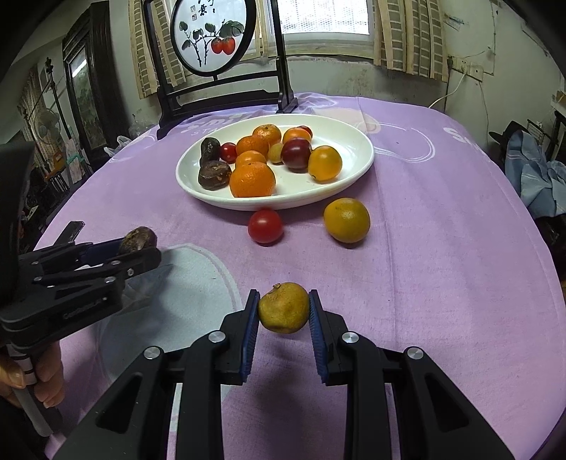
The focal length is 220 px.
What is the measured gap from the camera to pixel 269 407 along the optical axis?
106 millimetres

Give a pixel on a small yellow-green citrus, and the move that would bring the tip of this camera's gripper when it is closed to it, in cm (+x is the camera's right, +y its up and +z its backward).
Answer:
(283, 307), offset (-0.1, 0.4, 2.7)

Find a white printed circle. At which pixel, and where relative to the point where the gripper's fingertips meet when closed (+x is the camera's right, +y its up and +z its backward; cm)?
(184, 283), offset (-8.8, 0.0, -4.4)

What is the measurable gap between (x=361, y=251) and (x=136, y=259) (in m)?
0.181

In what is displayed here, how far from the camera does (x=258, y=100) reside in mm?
431

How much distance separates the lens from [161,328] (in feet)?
0.481

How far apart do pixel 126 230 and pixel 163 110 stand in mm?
438

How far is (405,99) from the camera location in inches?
30.34

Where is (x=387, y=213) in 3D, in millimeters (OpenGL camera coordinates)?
(103, 28, -199)

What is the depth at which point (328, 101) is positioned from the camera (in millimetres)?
440

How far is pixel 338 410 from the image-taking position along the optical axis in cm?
10.0

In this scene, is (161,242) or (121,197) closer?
(161,242)

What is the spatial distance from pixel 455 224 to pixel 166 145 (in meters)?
0.533

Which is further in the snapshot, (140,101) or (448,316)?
(140,101)

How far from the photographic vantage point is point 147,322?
5.89 inches

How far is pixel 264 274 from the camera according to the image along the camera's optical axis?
173 millimetres

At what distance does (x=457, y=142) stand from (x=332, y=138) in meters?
0.261

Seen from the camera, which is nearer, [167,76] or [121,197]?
[121,197]

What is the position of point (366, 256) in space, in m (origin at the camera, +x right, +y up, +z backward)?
(0.068, -0.013, -0.173)
